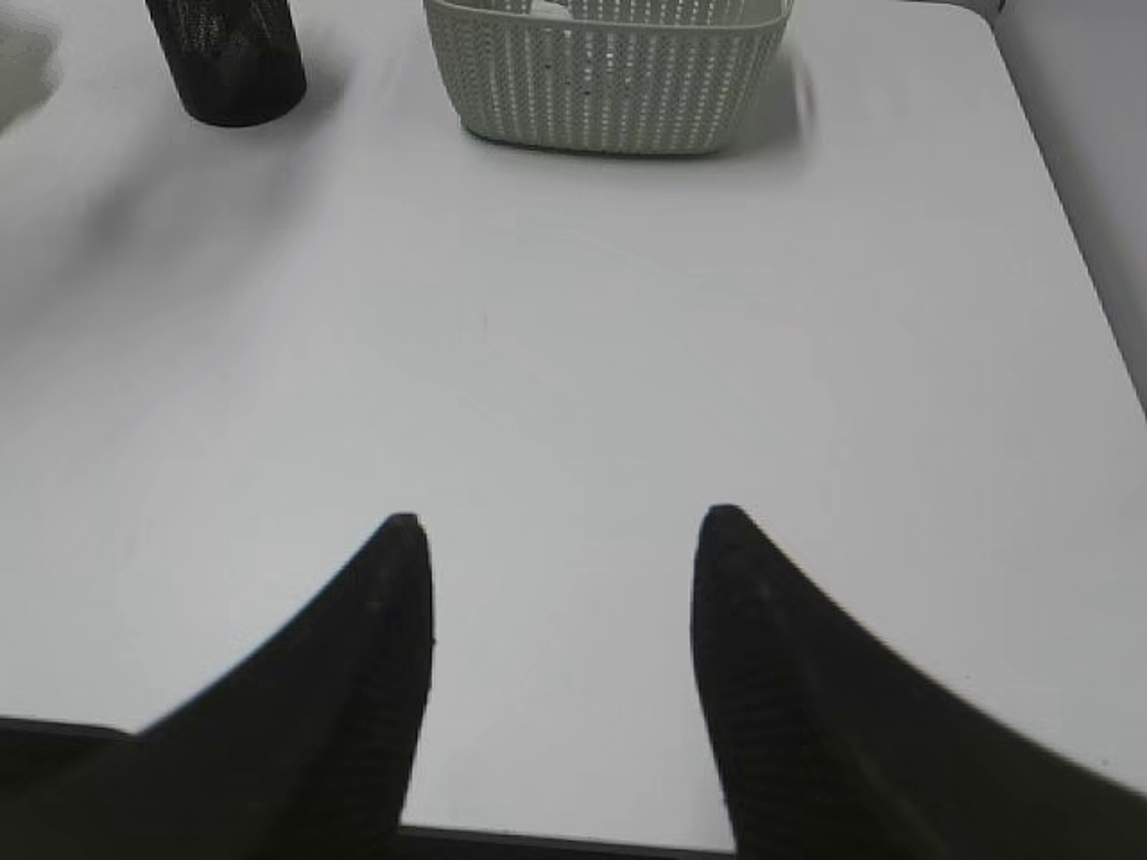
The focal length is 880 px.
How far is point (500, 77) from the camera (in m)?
0.480
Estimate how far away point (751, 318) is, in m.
0.441
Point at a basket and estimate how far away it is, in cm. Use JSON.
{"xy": [592, 76], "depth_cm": 47.0}
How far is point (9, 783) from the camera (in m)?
0.306
